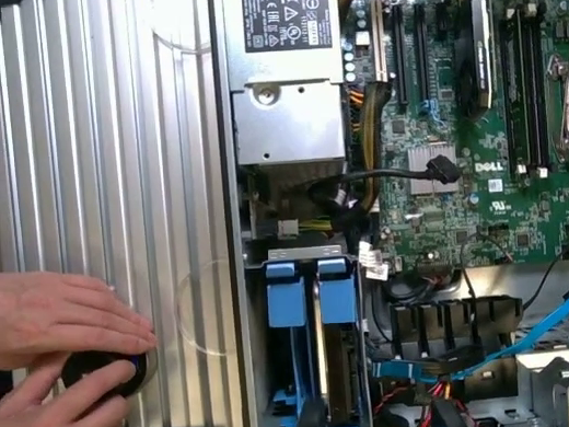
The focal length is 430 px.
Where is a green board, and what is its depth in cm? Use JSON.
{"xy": [537, 211], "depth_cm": 41.0}
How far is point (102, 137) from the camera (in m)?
0.415
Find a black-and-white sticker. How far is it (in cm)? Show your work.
Pixel: (287, 13)
Edges: (244, 16), (329, 16)
Span in the image = 329 - 244 = 85 px
Real span ≈ 4.9 cm
Depth = focal length · real span / span in the image = 430 · 4.9 / 85 = 24.8 cm
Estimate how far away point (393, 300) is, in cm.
39.8
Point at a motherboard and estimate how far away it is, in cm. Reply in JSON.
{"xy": [561, 135], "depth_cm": 40.1}
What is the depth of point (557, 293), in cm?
42.6
